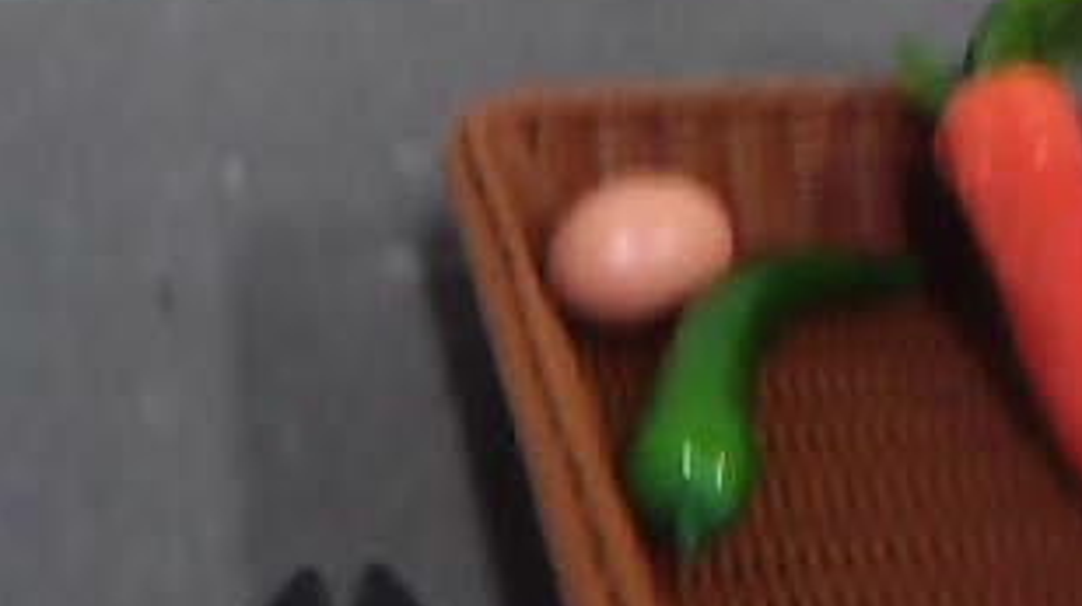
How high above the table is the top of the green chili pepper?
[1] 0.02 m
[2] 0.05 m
[2]
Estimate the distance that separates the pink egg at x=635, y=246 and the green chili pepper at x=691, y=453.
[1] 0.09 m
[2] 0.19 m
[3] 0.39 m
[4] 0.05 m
[1]
